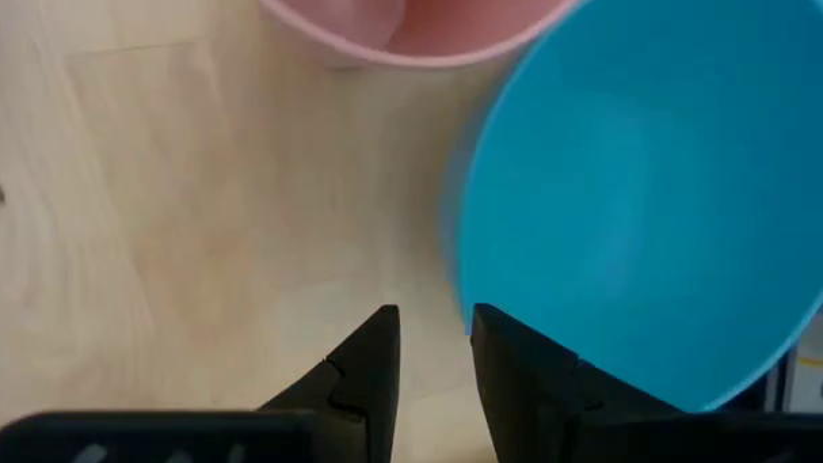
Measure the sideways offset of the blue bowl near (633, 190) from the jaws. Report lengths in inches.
right: 3.9
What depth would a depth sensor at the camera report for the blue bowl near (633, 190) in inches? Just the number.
7.7
